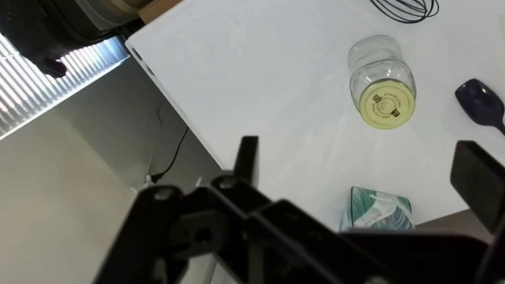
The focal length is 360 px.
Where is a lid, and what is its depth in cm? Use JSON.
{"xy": [387, 98], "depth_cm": 43.7}
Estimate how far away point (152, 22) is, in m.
0.626
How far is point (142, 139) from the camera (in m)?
1.146
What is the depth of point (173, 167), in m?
1.199
